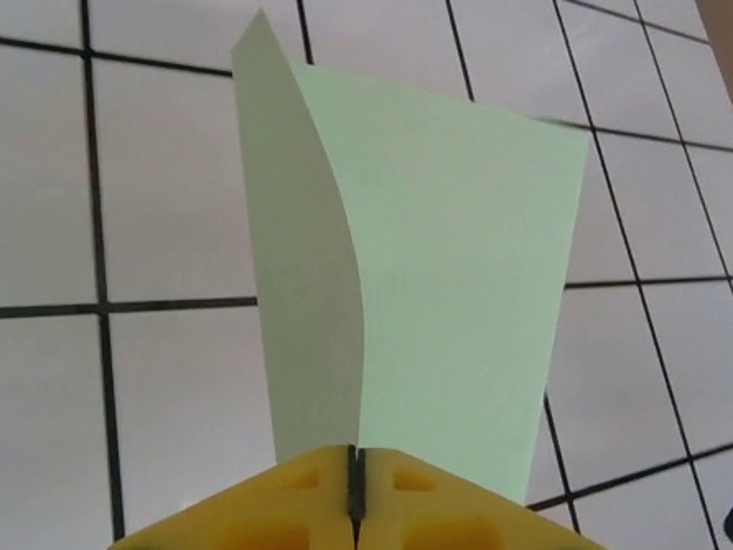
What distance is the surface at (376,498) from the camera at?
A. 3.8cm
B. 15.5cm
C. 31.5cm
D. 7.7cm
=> D
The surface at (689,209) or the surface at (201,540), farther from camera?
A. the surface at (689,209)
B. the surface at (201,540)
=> A
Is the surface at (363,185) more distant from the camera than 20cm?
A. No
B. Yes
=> A
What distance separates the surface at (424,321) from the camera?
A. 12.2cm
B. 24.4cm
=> A
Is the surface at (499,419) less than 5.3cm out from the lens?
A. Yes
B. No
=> B
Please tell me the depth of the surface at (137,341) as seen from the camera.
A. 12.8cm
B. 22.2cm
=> B
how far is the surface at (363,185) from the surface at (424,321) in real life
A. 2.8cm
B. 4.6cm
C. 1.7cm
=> A
